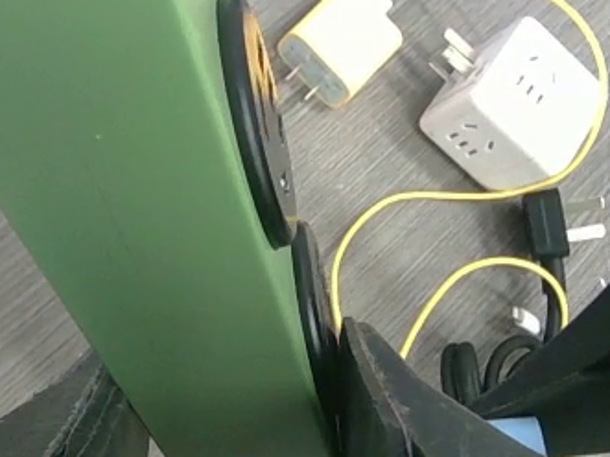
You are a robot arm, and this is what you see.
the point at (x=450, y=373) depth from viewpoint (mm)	341
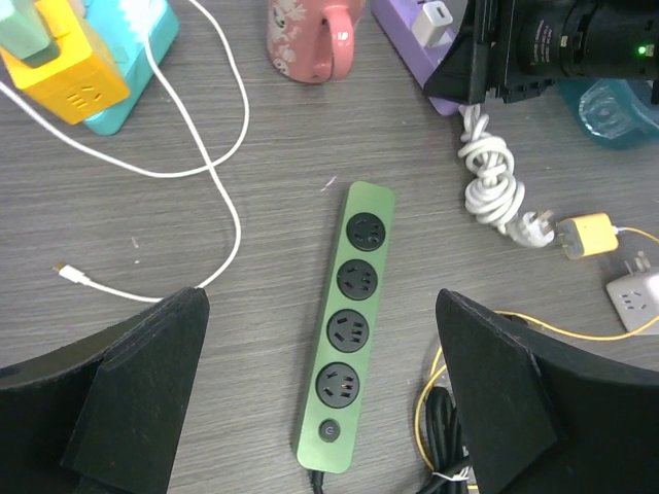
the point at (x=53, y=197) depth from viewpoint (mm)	350
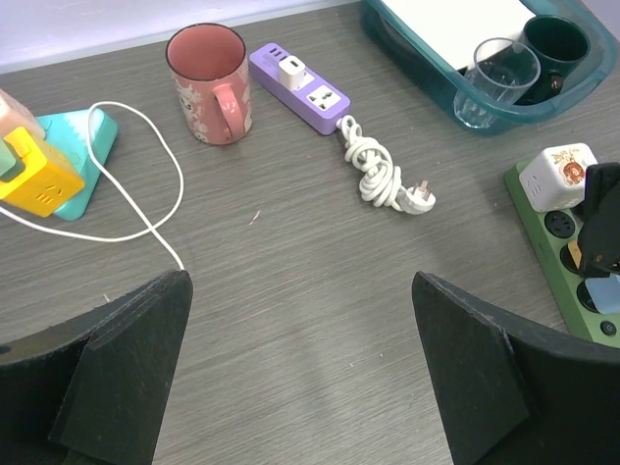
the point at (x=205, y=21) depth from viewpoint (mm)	605
